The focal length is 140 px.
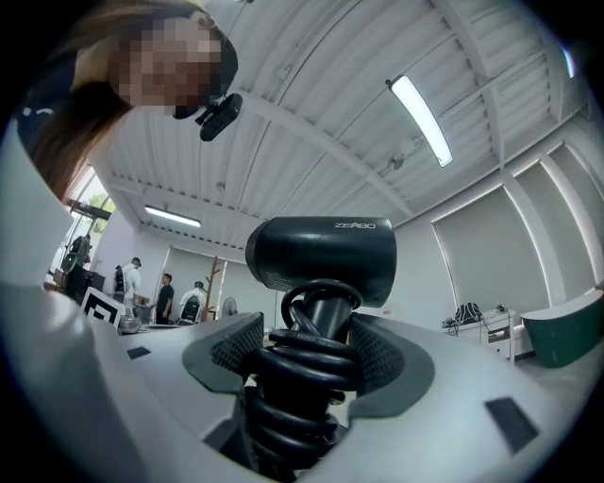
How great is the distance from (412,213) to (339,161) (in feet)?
6.577

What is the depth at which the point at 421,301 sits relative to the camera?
222.8 centimetres

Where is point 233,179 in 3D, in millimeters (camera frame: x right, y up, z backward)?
(-1213, 1088, -2215)

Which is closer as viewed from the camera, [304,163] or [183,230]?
[304,163]

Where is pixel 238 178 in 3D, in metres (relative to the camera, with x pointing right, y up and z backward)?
(-1.118, 1.091, -2.204)

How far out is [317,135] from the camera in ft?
4.754

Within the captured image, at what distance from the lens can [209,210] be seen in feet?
8.808

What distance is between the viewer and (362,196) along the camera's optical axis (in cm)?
256.9

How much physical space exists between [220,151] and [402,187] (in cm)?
314.1

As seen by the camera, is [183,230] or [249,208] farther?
[183,230]

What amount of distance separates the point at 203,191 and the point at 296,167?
192.4 centimetres

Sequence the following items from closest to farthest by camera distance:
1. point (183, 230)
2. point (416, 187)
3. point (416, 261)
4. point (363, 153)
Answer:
point (363, 153) < point (416, 187) < point (416, 261) < point (183, 230)

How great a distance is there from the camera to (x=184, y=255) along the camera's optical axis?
403.6 centimetres

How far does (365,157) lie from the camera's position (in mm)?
1837

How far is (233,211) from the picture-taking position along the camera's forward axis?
2936mm

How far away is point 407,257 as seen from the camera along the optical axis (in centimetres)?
273.9

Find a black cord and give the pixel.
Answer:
[301, 381]

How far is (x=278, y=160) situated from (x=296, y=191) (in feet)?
2.269
